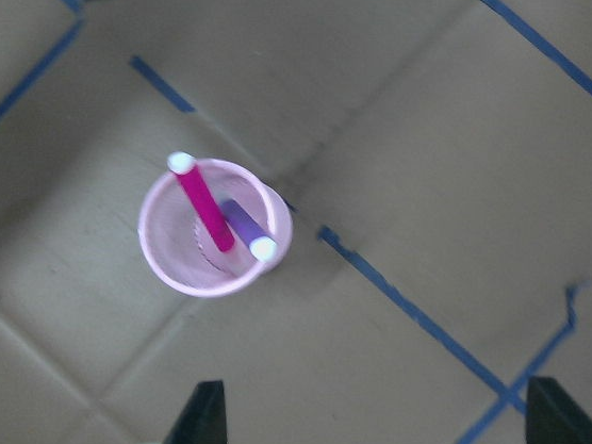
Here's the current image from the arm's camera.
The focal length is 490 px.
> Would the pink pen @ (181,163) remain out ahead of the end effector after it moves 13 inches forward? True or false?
False.
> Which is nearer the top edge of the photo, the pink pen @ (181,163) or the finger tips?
The pink pen @ (181,163).
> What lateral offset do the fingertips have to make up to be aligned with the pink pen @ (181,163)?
4.3 inches to the left.
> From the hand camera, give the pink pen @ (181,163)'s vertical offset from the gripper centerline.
3.0 inches up.
